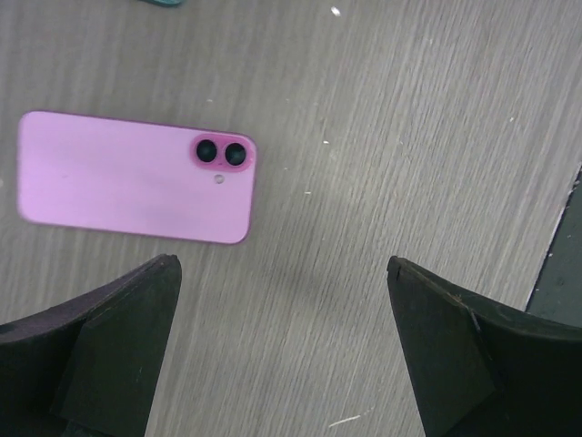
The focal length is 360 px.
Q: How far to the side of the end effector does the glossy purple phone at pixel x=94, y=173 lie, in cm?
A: Left 12.0 cm
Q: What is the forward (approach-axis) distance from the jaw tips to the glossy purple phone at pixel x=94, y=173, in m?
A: Roughly 0.085 m
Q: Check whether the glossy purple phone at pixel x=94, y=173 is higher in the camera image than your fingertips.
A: Yes
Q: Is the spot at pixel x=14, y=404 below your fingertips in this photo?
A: Yes
